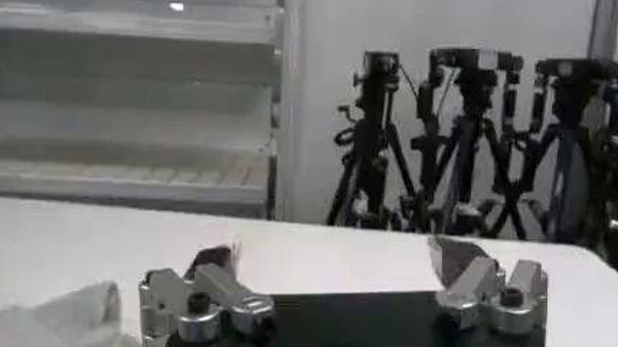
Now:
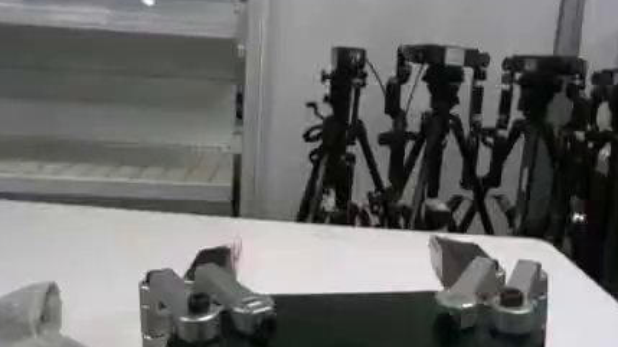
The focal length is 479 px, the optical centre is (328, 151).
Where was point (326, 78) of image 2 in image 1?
[358, 82]
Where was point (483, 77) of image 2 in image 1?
[516, 80]
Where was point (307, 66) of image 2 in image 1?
[340, 71]
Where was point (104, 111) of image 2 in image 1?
[140, 115]
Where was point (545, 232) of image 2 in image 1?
[579, 238]
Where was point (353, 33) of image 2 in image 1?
[385, 36]
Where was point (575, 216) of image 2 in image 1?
[612, 222]
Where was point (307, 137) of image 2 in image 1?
[338, 140]
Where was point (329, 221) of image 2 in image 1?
[360, 224]
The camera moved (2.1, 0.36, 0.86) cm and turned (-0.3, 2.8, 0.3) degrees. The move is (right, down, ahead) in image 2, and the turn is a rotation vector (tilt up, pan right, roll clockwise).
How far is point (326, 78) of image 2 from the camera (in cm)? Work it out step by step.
In image 1: (358, 82)
Lens distortion: small
Without the rotation = (358, 82) rotated by (0.3, -2.8, -0.3) degrees = (334, 79)
Shift in x = 334 - 326 = 8 px, too small to triangulate
Estimated depth ~ 122.9 cm
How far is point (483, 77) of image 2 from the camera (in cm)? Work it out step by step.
In image 1: (516, 80)
Lens distortion: small
Without the rotation = (516, 80) rotated by (0.3, -2.8, -0.3) degrees = (489, 78)
Shift in x = 489 - 483 = 6 px, too small to triangulate
Estimated depth ~ 134.6 cm
